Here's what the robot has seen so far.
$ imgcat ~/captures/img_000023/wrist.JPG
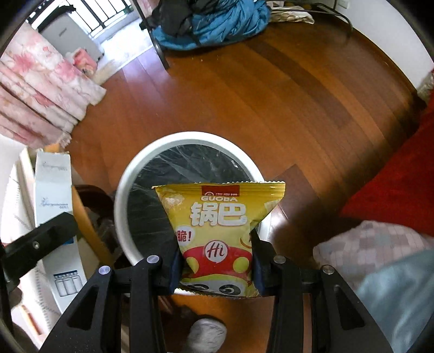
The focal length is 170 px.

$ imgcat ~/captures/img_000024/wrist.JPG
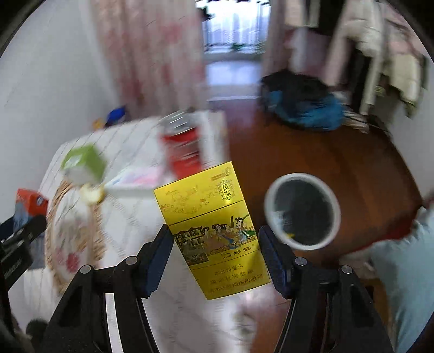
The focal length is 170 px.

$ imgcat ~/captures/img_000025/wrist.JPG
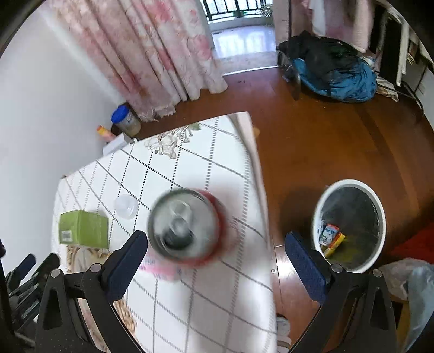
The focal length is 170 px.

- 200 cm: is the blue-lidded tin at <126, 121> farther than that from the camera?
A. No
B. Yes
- A
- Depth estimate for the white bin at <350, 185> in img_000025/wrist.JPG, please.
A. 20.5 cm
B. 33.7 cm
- B
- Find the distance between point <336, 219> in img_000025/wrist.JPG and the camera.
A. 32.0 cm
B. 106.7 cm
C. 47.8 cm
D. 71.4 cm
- C
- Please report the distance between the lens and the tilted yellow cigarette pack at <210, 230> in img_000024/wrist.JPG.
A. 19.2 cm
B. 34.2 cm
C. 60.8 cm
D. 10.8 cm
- D
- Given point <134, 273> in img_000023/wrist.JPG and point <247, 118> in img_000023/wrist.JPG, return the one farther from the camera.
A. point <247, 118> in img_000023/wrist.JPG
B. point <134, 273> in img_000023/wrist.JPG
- A
